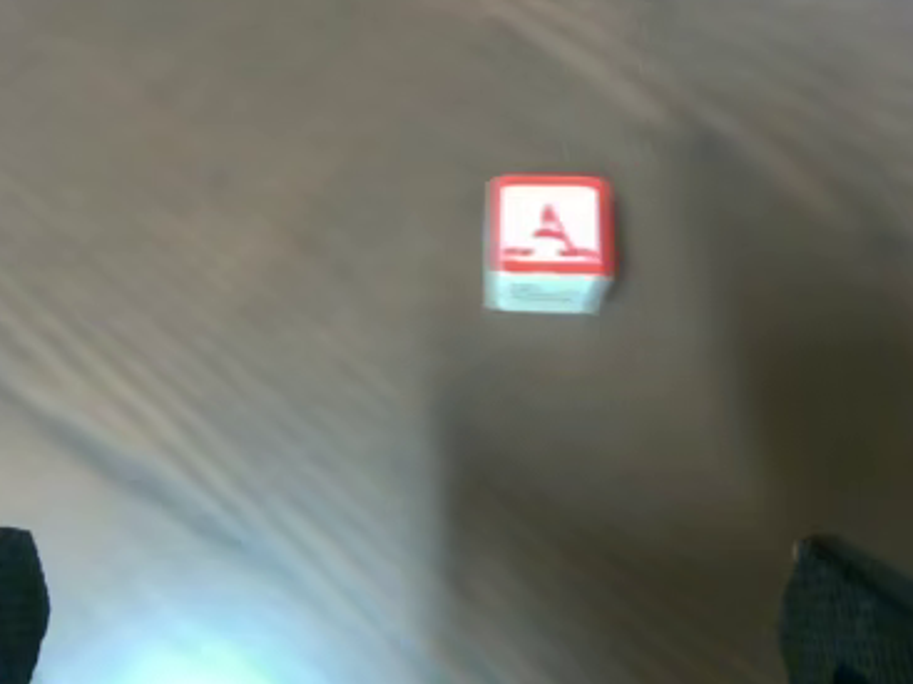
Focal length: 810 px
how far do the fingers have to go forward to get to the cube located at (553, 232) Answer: 0.137 m
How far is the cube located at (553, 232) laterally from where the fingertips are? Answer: right by 0.041 m
